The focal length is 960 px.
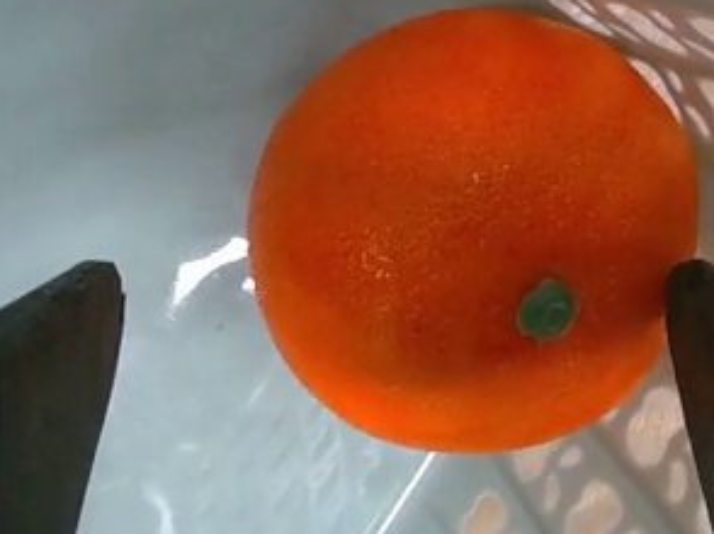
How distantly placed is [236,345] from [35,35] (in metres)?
0.073

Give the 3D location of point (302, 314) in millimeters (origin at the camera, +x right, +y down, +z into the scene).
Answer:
(-8, 7, 150)

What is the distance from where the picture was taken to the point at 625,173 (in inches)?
5.52

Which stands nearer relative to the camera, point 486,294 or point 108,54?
point 486,294

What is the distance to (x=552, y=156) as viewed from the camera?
0.137 meters

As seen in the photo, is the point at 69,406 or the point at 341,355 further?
the point at 341,355

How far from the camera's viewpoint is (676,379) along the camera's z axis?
147mm

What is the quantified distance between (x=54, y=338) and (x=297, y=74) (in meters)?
0.074

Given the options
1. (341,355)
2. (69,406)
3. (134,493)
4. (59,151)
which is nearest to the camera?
(69,406)

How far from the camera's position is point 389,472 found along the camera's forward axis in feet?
0.720

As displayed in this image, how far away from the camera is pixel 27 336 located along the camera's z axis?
4.48 inches

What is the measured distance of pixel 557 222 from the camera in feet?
0.454

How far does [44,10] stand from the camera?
16.4 centimetres

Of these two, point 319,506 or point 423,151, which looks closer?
point 423,151

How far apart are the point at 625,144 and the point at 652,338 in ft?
0.108

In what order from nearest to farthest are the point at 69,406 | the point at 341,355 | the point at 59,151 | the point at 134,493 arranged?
the point at 69,406 < the point at 341,355 < the point at 59,151 < the point at 134,493

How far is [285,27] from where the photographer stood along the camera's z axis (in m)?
0.171

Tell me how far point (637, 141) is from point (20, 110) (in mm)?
107

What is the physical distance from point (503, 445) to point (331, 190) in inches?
1.99

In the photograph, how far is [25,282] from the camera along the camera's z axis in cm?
18.5

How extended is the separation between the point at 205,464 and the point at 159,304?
0.040m

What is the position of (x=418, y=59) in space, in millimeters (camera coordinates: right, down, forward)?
(9, -31, 140)

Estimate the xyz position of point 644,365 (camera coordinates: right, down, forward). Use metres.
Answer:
(0.047, 0.016, 0.156)
